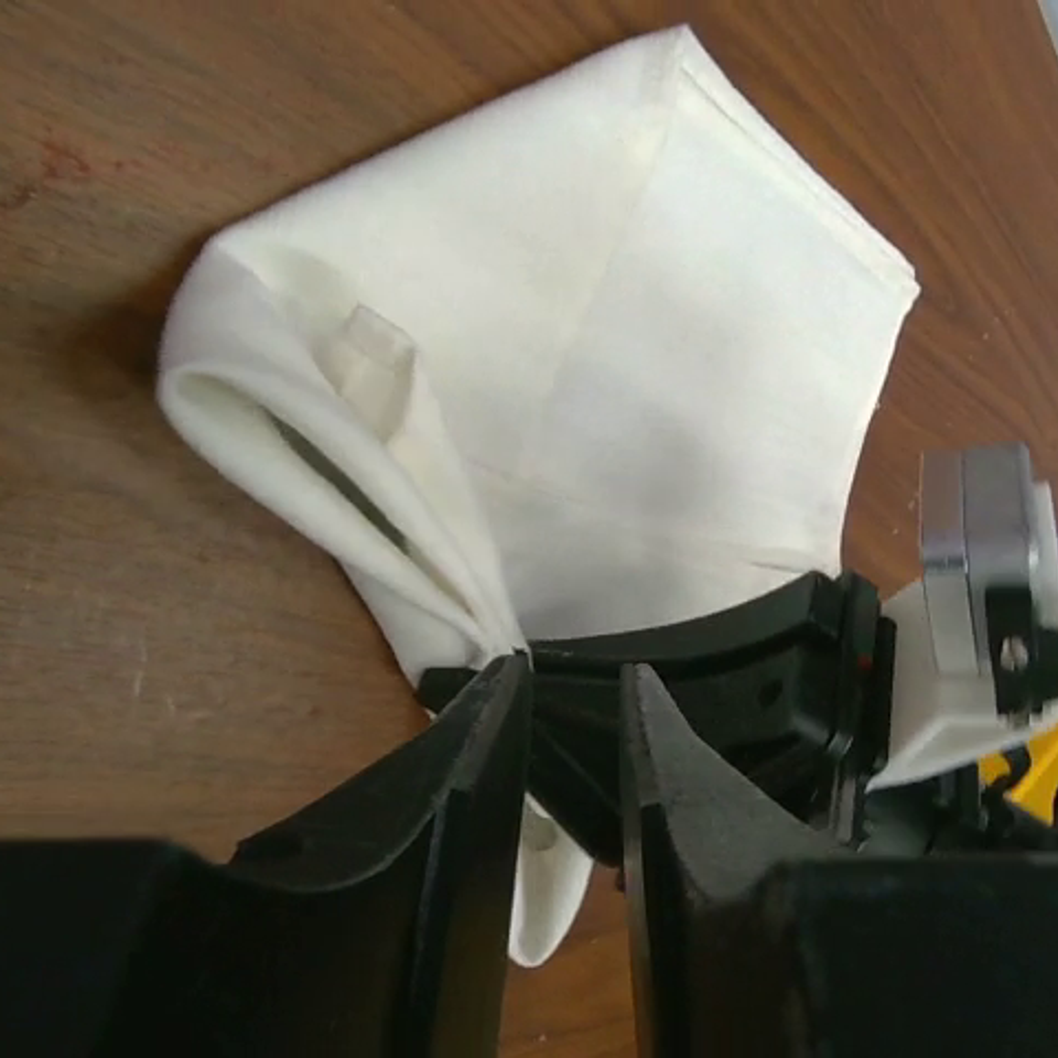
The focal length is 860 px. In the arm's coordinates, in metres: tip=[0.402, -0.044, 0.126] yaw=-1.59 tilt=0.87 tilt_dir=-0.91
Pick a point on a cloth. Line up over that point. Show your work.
Cloth: pixel (554, 362)
Spot straight below the gripper: (341, 549)
Error right in the image ≈ 0.088 m
Error up in the image ≈ 0.034 m
Image right, in the arm's axes = (cos(yaw), sin(yaw)) = (cos(-1.59), sin(-1.59)) = (-0.019, -1.000)
Image up, in the arm's axes = (-sin(yaw), cos(yaw)) = (1.000, -0.019)
Move = error right × image right + error up × image up = 0.088 × (-0.019, -1.000) + 0.034 × (1.000, -0.019) = (0.032, -0.089) m
Goal = tip + move = (0.402, -0.044) + (0.032, -0.089) = (0.434, -0.133) m
Length of the move = √(0.032² + (-0.089)²) = 0.095 m
Lined up to begin with (within 0.02 m)? 0.095 ≥ 0.02, so no
